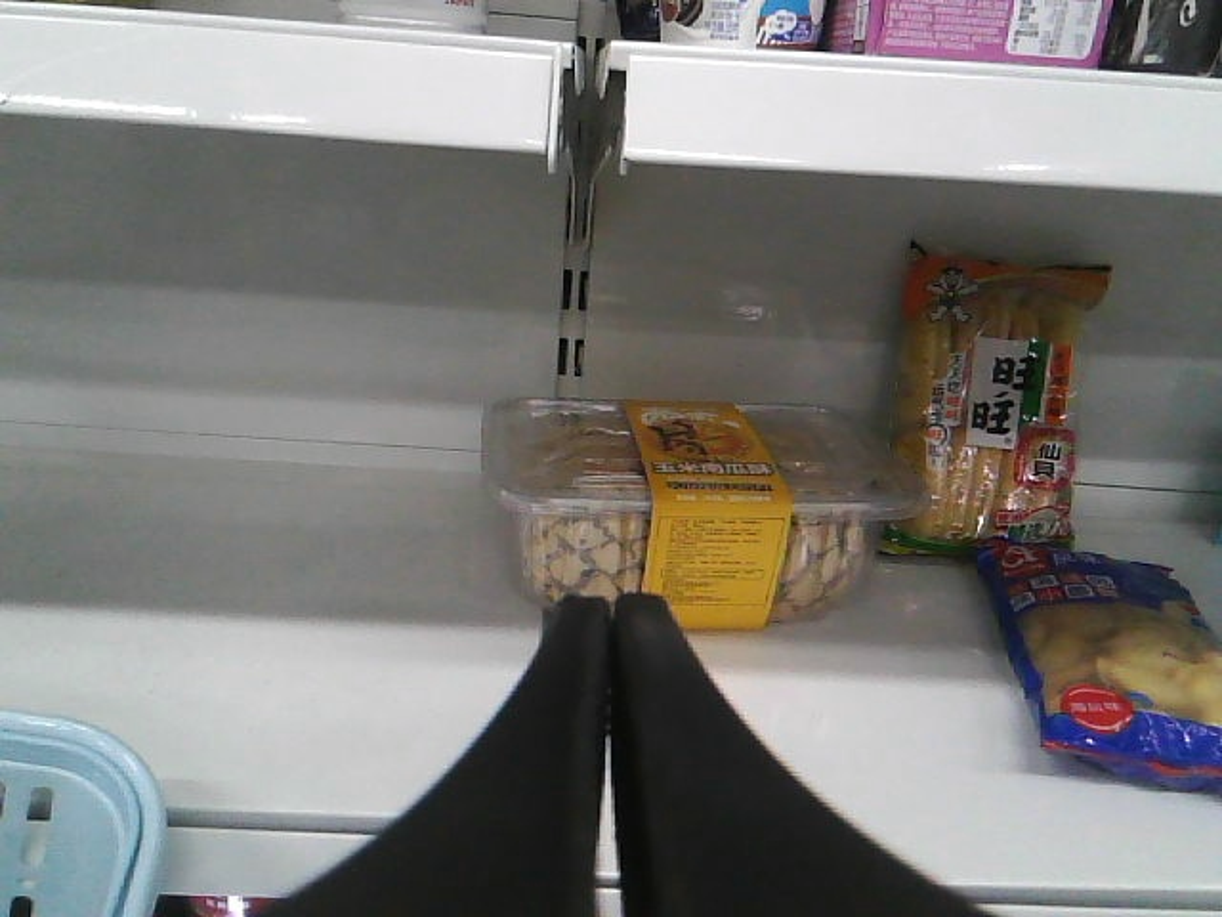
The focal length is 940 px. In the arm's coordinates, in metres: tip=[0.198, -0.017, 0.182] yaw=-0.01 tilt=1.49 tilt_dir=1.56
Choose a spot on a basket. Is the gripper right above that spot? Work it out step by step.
Basket: at (83, 810)
Going straight down, the gripper lands: below the picture
Offset right in the picture ≈ -0.170 m
Offset up in the picture ≈ 0.153 m
Picture right, in the arm's axes = (cos(yaw), sin(yaw)) = (cos(-0.01), sin(-0.01)) = (1.000, -0.010)
Picture up, in the arm's axes = (-sin(yaw), cos(yaw)) = (0.010, 1.000)
Move = offset right × picture right + offset up × picture up = -0.170 × (1.000, -0.010) + 0.153 × (0.010, 1.000) = (-0.168, 0.155) m
New position = tip + move = (0.198, -0.017) + (-0.168, 0.155) = (0.030, 0.138) m
Distance to move = √((-0.168)² + 0.155²) = 0.229 m
Lined up (within 0.02 m)? 0.229 ≥ 0.02, so no
